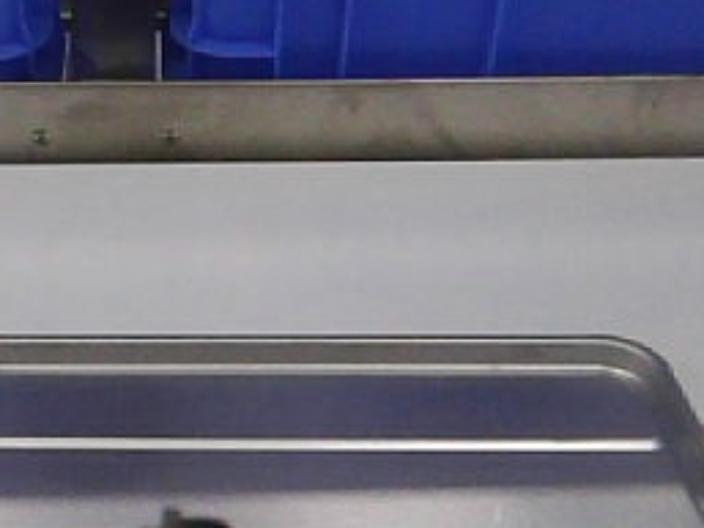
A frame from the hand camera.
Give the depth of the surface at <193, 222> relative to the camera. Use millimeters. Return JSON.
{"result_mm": 544}

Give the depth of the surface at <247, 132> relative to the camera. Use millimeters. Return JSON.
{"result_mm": 597}

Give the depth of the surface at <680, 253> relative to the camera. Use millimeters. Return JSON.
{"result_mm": 545}

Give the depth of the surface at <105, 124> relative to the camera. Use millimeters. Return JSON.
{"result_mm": 586}

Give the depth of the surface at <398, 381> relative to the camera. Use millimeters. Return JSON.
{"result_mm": 453}

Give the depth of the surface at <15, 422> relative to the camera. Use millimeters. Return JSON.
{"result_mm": 418}

